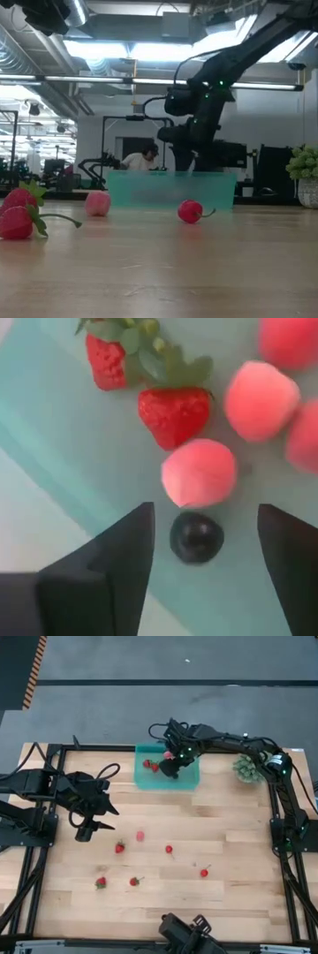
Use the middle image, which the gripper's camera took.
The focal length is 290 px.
How far is the small dark berry at (x=196, y=537) beyond where the jaws currently end, along the gripper axis in inches?
0.8 inches.
how far to strafe and how far to raise or lower to aim at the small dark berry at (x=196, y=537)
Use inches.
Shift 0.1 inches to the left and 0.7 inches down.
